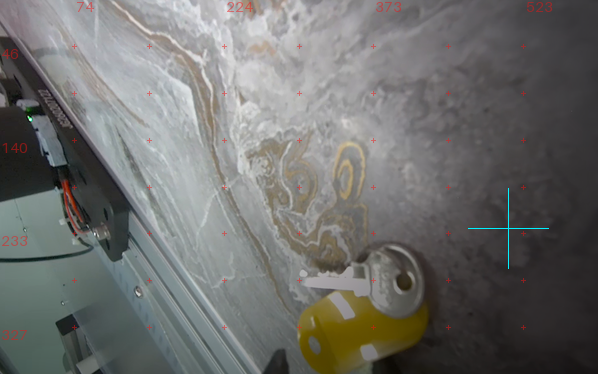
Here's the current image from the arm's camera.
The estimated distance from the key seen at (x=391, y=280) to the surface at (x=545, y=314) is 0.034 m.
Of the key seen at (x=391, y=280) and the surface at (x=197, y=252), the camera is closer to the key seen at (x=391, y=280).
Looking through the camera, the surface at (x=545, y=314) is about 0.055 m away.
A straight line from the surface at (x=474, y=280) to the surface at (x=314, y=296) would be 0.058 m long.
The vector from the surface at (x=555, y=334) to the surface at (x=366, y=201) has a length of 0.051 m.
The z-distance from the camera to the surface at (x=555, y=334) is 0.055 m.
